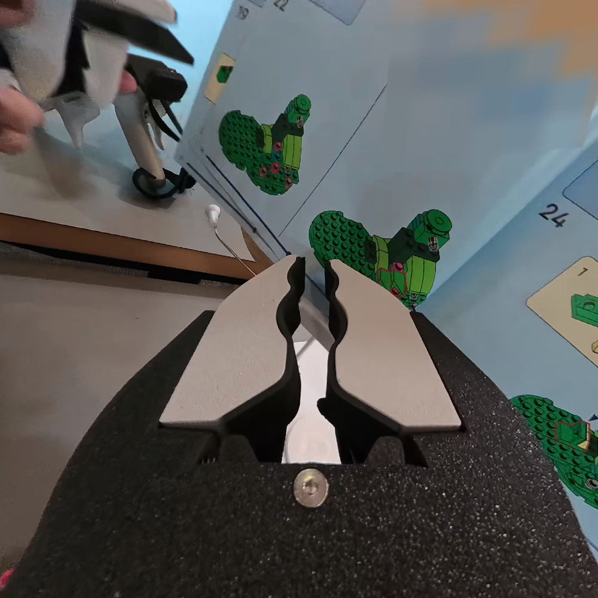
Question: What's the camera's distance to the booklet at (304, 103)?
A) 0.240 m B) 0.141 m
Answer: B)

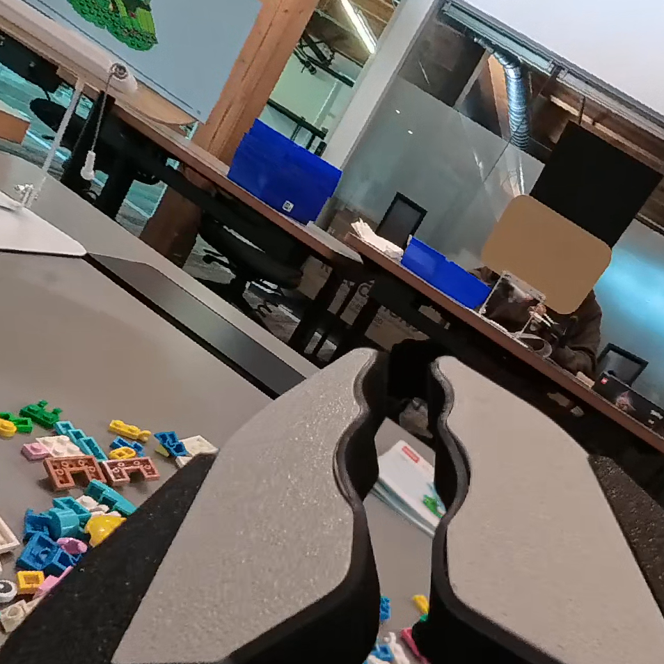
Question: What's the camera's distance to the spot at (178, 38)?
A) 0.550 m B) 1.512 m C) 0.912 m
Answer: A)

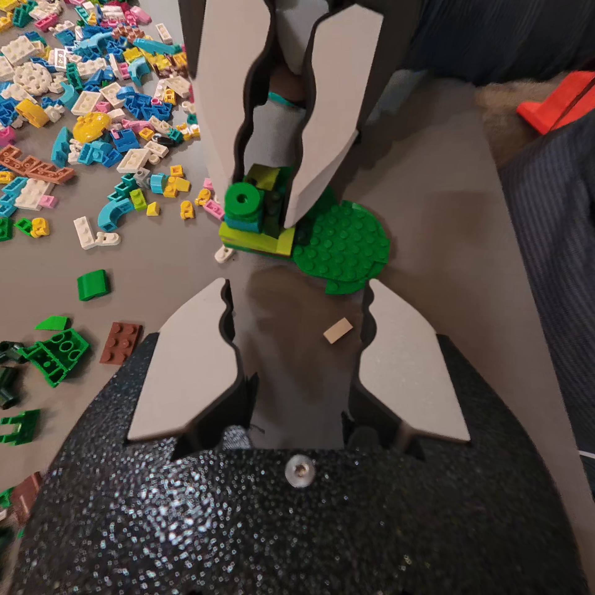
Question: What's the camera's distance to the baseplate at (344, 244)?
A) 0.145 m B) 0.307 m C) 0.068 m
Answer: A)

